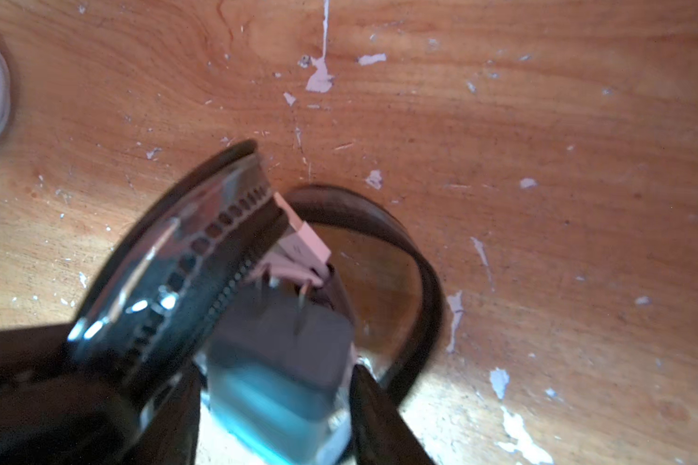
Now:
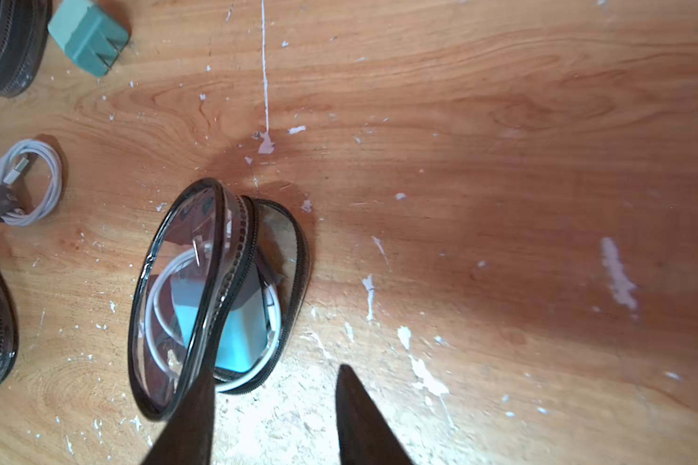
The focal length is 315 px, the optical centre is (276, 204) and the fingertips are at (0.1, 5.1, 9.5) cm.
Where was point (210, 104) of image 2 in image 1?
[235, 3]
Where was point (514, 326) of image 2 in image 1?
[674, 394]
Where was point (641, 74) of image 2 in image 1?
out of view
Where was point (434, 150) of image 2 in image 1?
[600, 117]
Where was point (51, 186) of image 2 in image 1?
out of view
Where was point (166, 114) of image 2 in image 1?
[164, 12]
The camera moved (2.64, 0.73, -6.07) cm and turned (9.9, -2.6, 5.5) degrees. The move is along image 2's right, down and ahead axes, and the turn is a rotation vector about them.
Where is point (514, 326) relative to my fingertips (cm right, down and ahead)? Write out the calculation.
In image 1: (674, 394)
Lens distortion: small
Corrected for the turn = (674, 394) rotated by (-9.9, 2.6, -5.5) degrees = (792, 444)
Shift in x = 792 − 514 = 278 px
Pixels from centre = 792 − 276 = 516 px
Depth = (focal length × move right − pixels from centre × move ahead) / shift = (315 × 2.64 − 516 × (-6.07)) / 278 = (831.6 − (-3132.12)) / 278 = 3963.72 / 278 = 14.3 cm
Right of the camera ≈ 10.9 cm
Down from the camera ≈ 5.1 cm
From the fingertips = (right, down, depth) − fingertips = (10.9, 5.1, 14.3) − (0.1, 5.1, 9.5) = (10.8, 0.0, 4.8) cm
Would closing now pinch that exact spot? no
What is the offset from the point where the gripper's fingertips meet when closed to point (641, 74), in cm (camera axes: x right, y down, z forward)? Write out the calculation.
In image 1: out of view, so can't triangulate
Estimated depth ≈ 13.7 cm
Right of the camera ≈ 15.9 cm
Down from the camera ≈ -5.3 cm
From the fingertips = (right, down, depth) − fingertips = (15.9, -5.3, 13.7) − (0.1, 5.1, 9.5) = (15.8, -10.4, 4.2) cm
Would closing now pinch that exact spot? no
